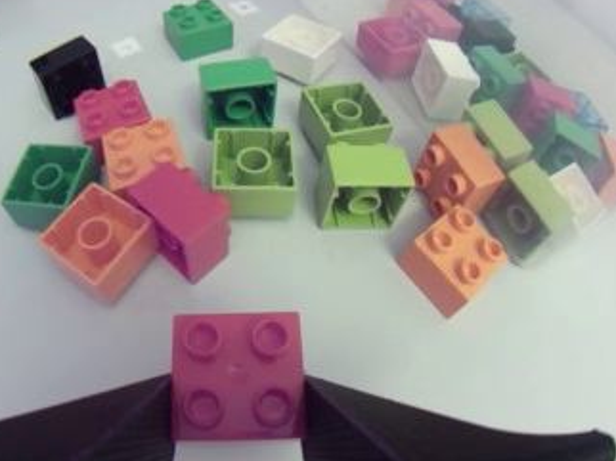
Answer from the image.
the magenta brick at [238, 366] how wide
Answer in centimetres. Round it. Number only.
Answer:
3
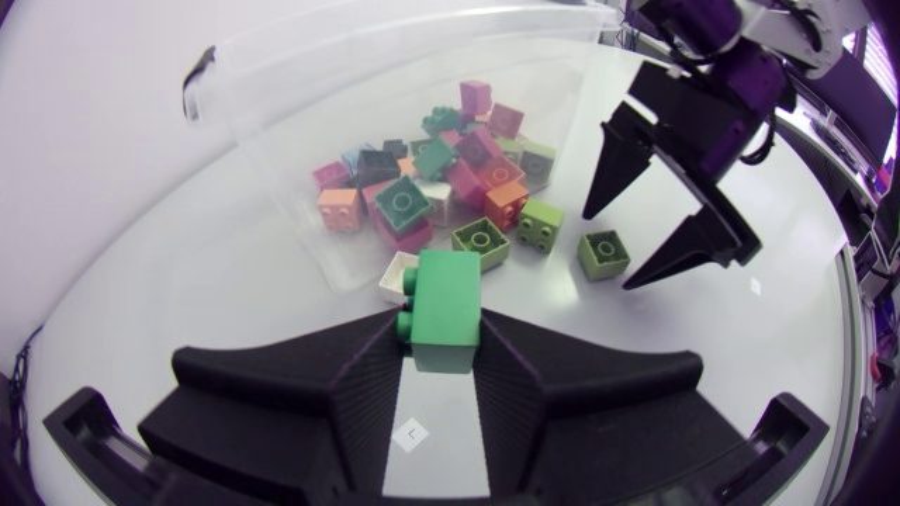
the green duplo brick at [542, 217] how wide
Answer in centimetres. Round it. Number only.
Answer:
3
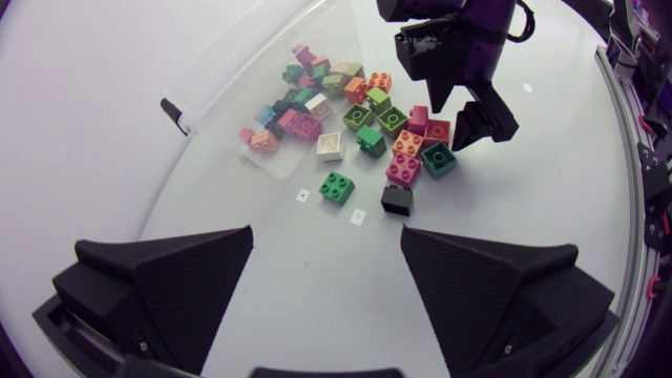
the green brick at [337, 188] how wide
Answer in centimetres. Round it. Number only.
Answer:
4
